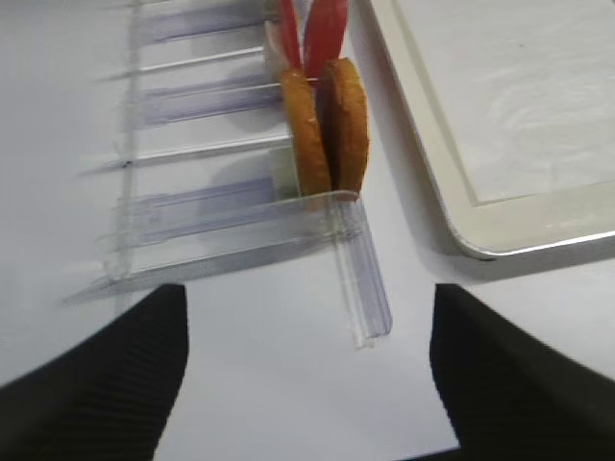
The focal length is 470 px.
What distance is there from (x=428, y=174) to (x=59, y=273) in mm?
288

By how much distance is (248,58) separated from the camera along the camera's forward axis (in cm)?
45.7

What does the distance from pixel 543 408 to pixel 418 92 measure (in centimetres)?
37.5

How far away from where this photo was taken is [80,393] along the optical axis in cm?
6.9

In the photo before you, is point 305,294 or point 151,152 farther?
point 151,152

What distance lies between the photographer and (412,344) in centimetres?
30.4

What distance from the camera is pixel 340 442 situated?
277 millimetres

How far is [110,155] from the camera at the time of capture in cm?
40.3

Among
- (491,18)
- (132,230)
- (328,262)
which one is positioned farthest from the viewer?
(491,18)

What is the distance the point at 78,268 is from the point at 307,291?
17.0 cm

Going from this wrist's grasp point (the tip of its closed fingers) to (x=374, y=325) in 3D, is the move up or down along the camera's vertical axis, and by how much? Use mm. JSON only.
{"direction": "down", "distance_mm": 49}

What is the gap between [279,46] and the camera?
1.242ft

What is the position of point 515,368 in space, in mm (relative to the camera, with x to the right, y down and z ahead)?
(34, 26, 78)

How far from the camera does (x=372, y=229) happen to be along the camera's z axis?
0.35 metres

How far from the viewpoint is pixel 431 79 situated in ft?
1.38

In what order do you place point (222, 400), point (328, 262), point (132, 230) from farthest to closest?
point (132, 230) → point (328, 262) → point (222, 400)

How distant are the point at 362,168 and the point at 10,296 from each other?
26.6 cm

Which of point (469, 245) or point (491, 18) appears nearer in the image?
point (469, 245)

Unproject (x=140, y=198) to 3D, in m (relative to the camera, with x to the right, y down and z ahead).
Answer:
(-0.134, -0.008, 0.377)

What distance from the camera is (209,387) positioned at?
29.8 cm

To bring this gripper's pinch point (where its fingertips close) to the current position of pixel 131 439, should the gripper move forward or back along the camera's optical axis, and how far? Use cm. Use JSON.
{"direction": "back", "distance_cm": 3.4}

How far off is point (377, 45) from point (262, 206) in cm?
20.5

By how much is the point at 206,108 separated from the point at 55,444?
0.39 metres

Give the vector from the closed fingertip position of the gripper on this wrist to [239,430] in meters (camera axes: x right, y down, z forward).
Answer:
(-0.042, 0.105, 0.163)

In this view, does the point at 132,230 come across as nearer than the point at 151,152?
Yes

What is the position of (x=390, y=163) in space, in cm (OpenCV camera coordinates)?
(6.6, -3.6, 38.1)

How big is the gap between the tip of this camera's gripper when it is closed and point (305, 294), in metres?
0.21
